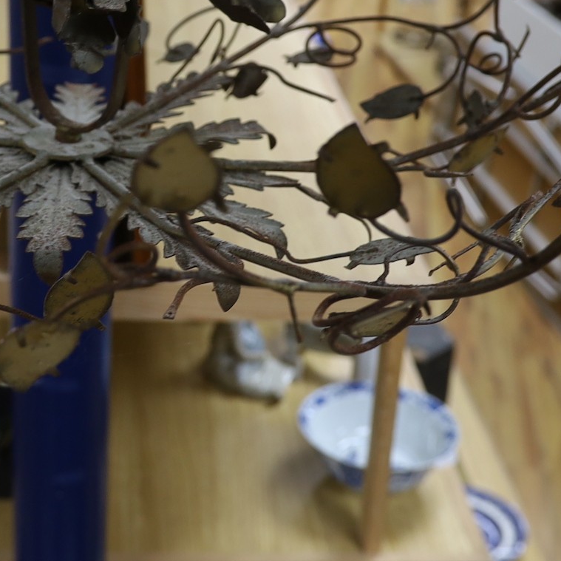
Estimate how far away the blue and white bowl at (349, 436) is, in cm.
185.9
